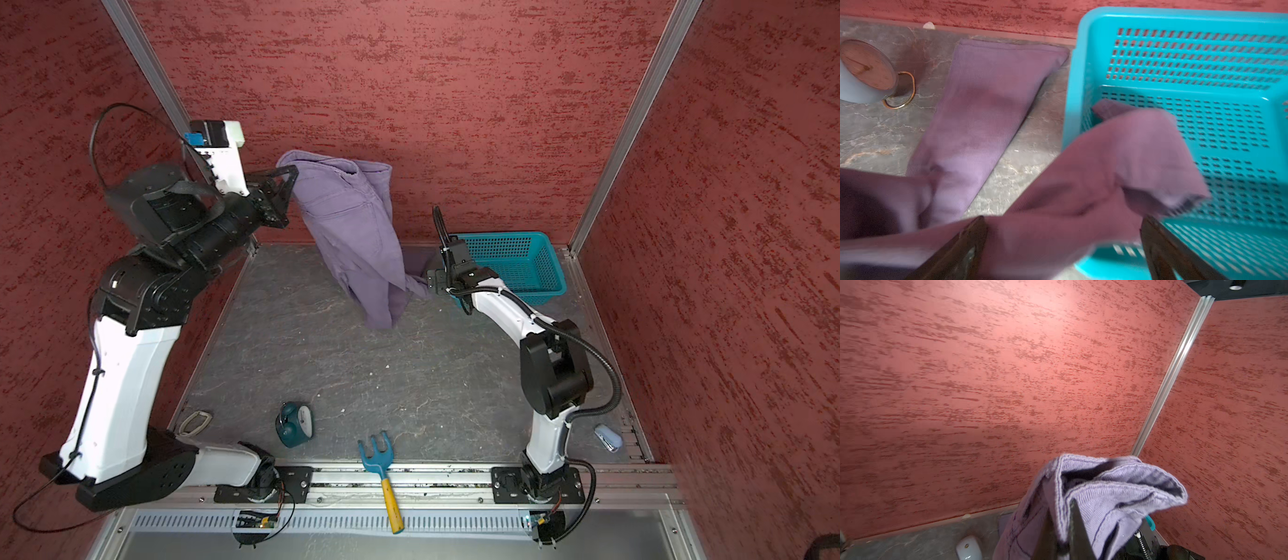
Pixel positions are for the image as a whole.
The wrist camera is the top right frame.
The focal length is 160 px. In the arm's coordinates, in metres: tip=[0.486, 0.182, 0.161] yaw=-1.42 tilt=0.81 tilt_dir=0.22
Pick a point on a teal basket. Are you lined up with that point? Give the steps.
Teal basket: at (1203, 72)
Spot straight below the gripper: (1066, 208)
Offset right in the image ≈ 0.212 m
Offset up in the image ≈ 0.180 m
Image right, in the arm's axes = (cos(yaw), sin(yaw)) = (cos(-1.42), sin(-1.42)) = (0.150, -0.989)
Image up, in the arm's axes = (-sin(yaw), cos(yaw)) = (0.989, 0.150)
Move = offset right × image right + offset up × image up = 0.212 × (0.150, -0.989) + 0.180 × (0.989, 0.150) = (0.210, -0.183) m
New position = tip + move = (0.486, 0.182) + (0.210, -0.183) = (0.696, -0.001) m
Length of the move = √(0.210² + (-0.183)²) = 0.279 m
Lined up (within 0.02 m)? 0.279 ≥ 0.02, so no
